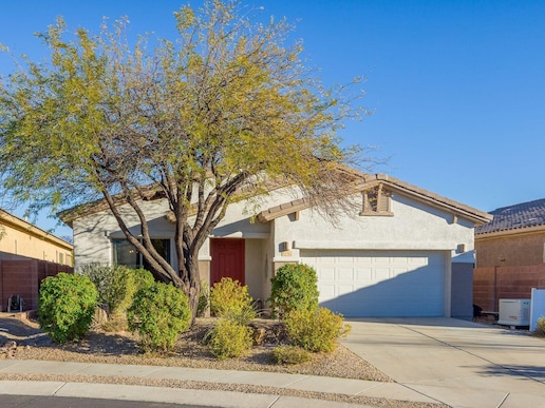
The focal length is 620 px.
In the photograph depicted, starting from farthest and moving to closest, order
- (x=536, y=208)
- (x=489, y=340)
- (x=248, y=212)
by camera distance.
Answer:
1. (x=536, y=208)
2. (x=248, y=212)
3. (x=489, y=340)

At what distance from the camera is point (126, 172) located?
12.4 m

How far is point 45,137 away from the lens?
11257 mm

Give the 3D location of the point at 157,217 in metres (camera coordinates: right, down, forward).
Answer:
(-3.40, 0.41, 18.21)

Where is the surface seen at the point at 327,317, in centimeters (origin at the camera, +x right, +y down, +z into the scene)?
(106, 219, 1178)

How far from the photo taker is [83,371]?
10.7m

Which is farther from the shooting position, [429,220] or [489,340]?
[429,220]

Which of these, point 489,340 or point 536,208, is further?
point 536,208

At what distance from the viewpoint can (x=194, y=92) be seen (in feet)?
39.2

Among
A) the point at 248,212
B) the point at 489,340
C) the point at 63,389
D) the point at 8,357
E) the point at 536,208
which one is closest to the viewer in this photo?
the point at 63,389

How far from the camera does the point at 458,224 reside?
1860 cm

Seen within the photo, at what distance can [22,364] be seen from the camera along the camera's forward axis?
37.1 ft

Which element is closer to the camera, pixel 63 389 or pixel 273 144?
pixel 63 389

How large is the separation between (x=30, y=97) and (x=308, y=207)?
8.08 meters

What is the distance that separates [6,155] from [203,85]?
4.12 metres

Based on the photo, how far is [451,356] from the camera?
12.1 metres

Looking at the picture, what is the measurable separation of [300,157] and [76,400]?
601 centimetres

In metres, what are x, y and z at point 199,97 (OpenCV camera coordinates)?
(-1.42, -2.07, 11.95)

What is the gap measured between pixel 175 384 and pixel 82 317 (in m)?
3.34

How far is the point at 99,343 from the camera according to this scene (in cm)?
1275

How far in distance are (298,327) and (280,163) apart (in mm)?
3184

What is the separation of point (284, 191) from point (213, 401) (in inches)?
408

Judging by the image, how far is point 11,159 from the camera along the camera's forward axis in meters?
12.1
